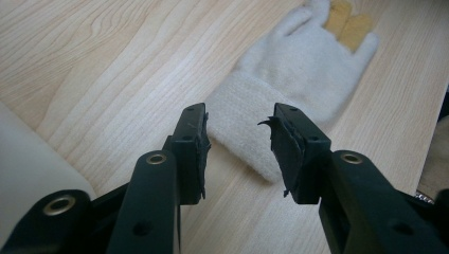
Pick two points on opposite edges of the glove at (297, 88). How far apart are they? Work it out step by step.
Actual span ≈ 8.9 cm
Endpoints: (249, 49), (334, 119)
Span in pixels = √((334 - 249)² + (119 - 49)²) = 110 px
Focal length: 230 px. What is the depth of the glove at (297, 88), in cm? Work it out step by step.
Depth = focal length × actual span / span in pixels = 230 × 8.9 / 110 = 18.6 cm
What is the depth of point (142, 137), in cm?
15.9
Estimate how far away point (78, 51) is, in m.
0.18
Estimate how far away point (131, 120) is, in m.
0.16
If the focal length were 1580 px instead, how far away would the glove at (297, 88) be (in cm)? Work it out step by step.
Depth = focal length × actual span / span in pixels = 1580 × 8.9 / 110 = 127.8 cm
